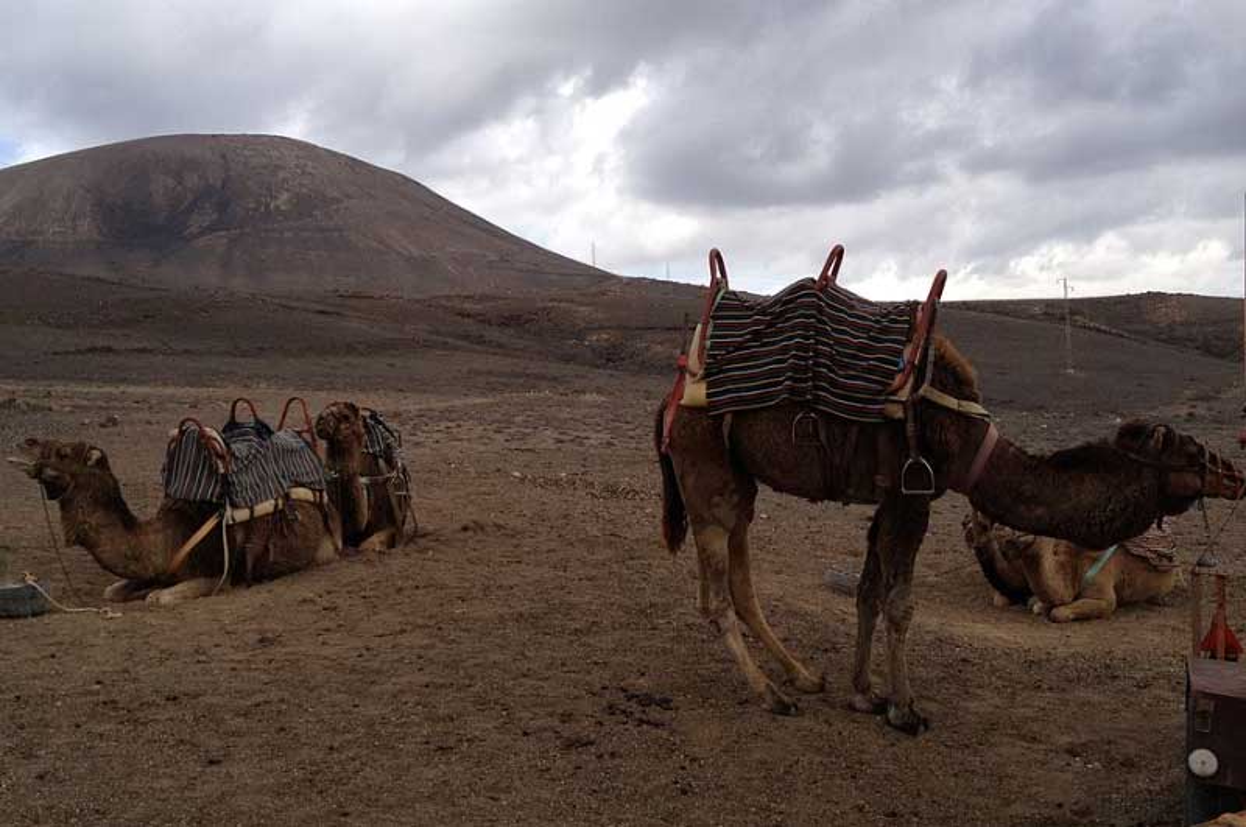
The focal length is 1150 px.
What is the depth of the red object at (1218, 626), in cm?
511.7
